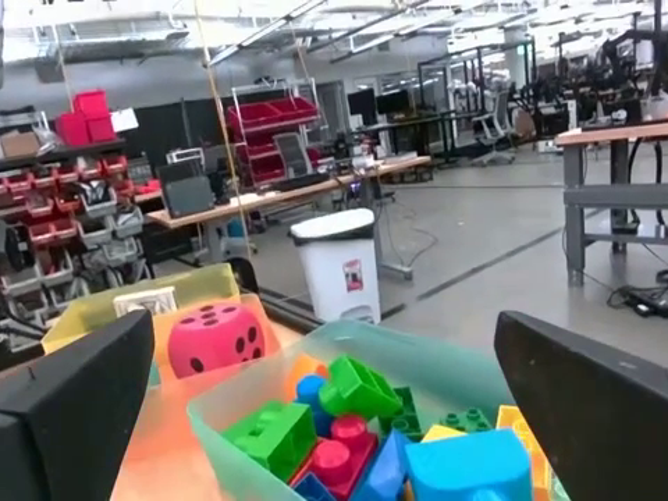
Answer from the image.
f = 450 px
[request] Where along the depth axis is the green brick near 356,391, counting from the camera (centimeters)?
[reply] 31.9cm
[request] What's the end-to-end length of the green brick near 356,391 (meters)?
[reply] 0.057m
